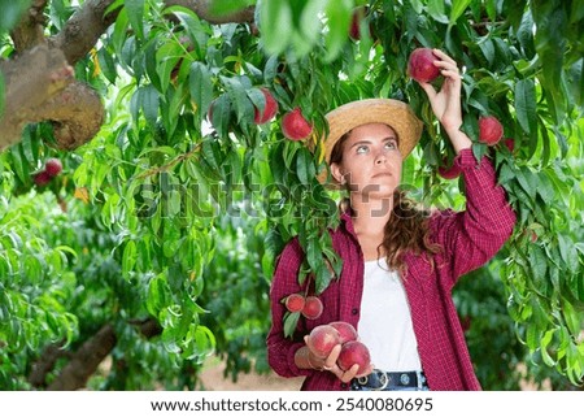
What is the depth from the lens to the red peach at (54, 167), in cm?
571.3
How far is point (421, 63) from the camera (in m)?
3.70
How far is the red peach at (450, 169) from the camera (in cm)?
400.4
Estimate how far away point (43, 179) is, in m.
5.80
